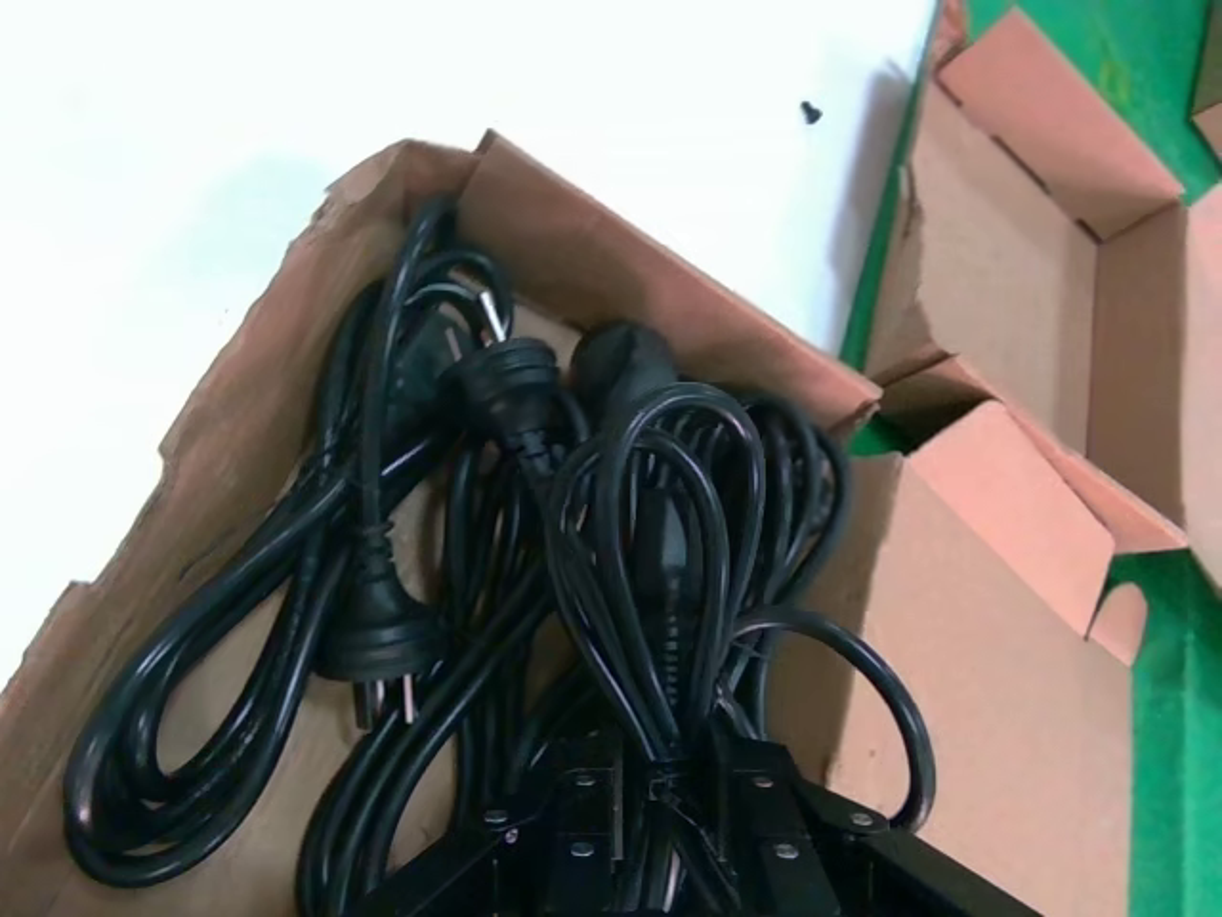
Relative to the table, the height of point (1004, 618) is 2.2 centimeters.
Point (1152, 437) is 3.4 centimeters above the table.
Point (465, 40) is 0.0 centimeters above the table.
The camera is 24.2 centimeters above the table.
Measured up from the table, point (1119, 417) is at 1.7 centimeters.
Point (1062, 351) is 0.0 centimeters above the table.
